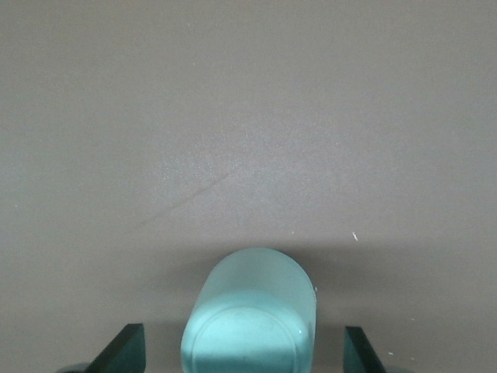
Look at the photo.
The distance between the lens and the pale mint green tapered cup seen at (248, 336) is 139 millimetres.
